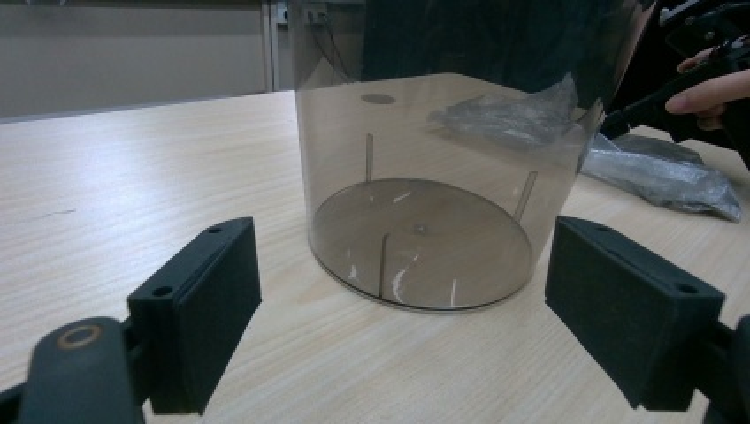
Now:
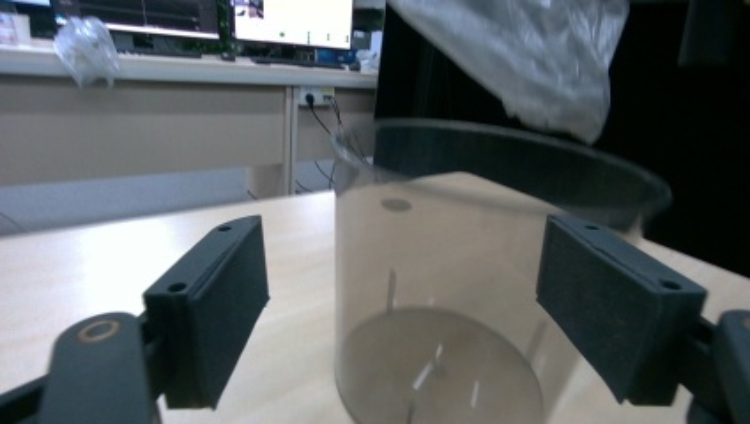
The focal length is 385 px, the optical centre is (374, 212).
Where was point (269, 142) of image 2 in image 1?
[249, 66]
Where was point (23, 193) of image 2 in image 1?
out of view
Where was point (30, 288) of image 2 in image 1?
out of view
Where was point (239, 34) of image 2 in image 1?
out of view
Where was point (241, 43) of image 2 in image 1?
out of view
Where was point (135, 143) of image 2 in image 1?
[103, 70]
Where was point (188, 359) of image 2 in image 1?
on the gripper
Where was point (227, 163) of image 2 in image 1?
[206, 90]
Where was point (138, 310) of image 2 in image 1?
[93, 187]
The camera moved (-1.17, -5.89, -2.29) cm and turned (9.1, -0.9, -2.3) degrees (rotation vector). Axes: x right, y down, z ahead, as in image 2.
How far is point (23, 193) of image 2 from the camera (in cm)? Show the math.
Match in image 1: out of view, so can't triangulate
Depth ~ 193.6 cm
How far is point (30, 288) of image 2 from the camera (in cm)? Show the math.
Match in image 1: out of view, so can't triangulate
Depth ~ 30.7 cm
